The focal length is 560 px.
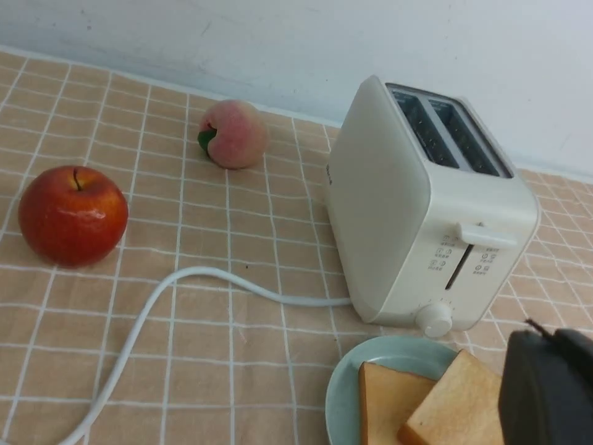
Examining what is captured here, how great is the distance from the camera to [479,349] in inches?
21.12

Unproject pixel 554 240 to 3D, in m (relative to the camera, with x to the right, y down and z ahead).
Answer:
(0.358, 0.024, 0.759)

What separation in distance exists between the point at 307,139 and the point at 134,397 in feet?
1.449

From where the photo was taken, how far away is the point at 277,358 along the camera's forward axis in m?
0.456

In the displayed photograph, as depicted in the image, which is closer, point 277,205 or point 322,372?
point 322,372

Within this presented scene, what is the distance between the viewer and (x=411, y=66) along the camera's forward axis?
31.82 inches

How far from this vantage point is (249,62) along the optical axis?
779 mm

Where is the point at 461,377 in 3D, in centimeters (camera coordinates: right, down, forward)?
(13.5, 12.7, 44.9)

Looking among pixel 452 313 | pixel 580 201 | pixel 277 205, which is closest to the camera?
pixel 452 313

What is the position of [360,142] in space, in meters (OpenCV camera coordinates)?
(0.063, -0.078, 0.544)

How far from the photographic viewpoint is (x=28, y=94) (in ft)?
2.026

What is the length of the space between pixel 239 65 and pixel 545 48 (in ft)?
1.456

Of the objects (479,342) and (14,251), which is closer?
(14,251)

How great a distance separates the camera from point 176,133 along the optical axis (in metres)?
0.654

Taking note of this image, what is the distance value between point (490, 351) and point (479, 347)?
0.039 feet

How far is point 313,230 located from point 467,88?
403 millimetres

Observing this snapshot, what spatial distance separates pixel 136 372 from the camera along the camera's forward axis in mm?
409

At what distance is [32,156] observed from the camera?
545mm

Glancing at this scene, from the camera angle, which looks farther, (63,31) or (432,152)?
(63,31)

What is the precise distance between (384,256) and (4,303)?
291mm

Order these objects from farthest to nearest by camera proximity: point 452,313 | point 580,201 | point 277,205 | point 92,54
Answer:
point 580,201 > point 92,54 > point 277,205 > point 452,313

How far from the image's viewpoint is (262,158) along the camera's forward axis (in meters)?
0.674

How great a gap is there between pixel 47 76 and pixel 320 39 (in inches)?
13.57
